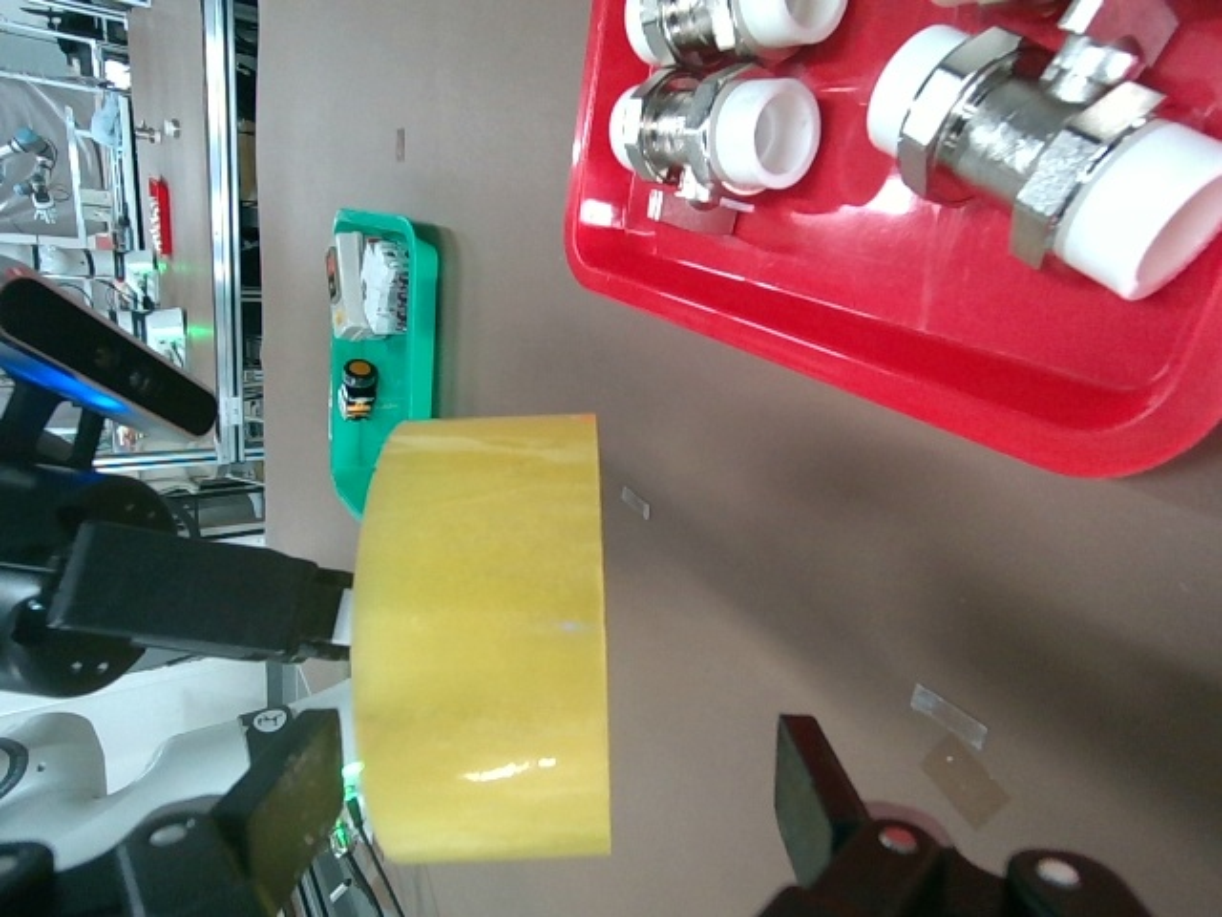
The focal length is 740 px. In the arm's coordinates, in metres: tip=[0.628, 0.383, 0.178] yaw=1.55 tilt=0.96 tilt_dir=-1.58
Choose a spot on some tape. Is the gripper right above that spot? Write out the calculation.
Tape: pixel (487, 631)
Where the gripper would land: (567, 730)
Gap right in the image ≈ -0.004 m
Gap up in the image ≈ 0.025 m
Image right, in the arm's axes = (cos(yaw), sin(yaw)) = (cos(1.55), sin(1.55)) = (0.021, 1.000)
Image up, in the arm's axes = (-sin(yaw), cos(yaw)) = (-1.000, 0.021)
Move = gap right × image right + gap up × image up = -0.004 × (0.021, 1.000) + 0.025 × (-1.000, 0.021) = (-0.025, -0.003) m
New position = tip + move = (0.628, 0.383) + (-0.025, -0.003) = (0.603, 0.380) m
Distance to move = √((-0.025)² + (-0.003)²) = 0.025 m
Lined up (within 0.02 m)? 0.025 ≥ 0.02, so no
